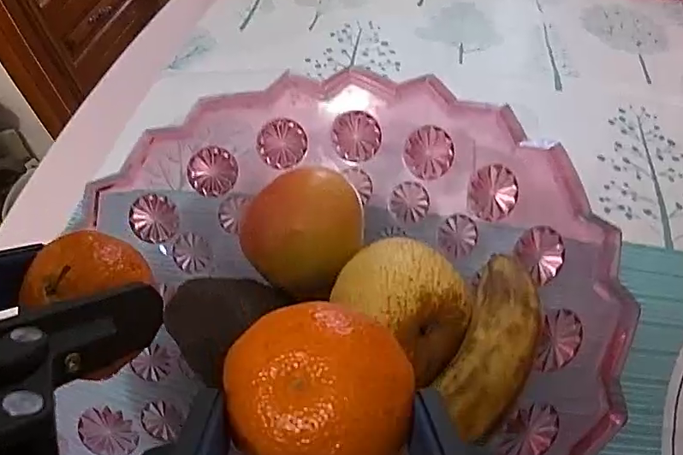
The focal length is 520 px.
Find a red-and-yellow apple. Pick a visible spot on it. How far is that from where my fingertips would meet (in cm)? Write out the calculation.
Where the fingertips would meet: at (322, 410), depth ≈ 12.9 cm
Red-and-yellow apple: at (304, 229), depth ≈ 23.5 cm
Ahead = object depth - fingertip depth = 23.5 - 12.9 = 10.6 cm
Right of the fingertips ≈ -0.7 cm
Down from the fingertips ≈ -5.3 cm
Total distance = √(ahead² + right² + down²) = √(10.6² + (-0.7)² + (-5.3)²) = 11.9 cm
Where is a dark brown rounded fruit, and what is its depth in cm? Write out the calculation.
Position in the image: (213, 319)
Opposite edges: (183, 357), (248, 278)
Apparent size = √((248 - 183)² + (357 - 278)²) = 102 px
Physical size ≈ 4.8 cm
Distance from the camera = focal length · physical size / apparent size = 520 · 4.8 / 102 = 24.5 cm
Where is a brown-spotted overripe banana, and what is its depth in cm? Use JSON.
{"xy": [501, 341], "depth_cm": 19.4}
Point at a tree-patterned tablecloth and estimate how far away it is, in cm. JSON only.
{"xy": [614, 62], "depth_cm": 35.6}
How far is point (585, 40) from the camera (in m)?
0.374
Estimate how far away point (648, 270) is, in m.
0.260
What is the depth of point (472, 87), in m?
0.360
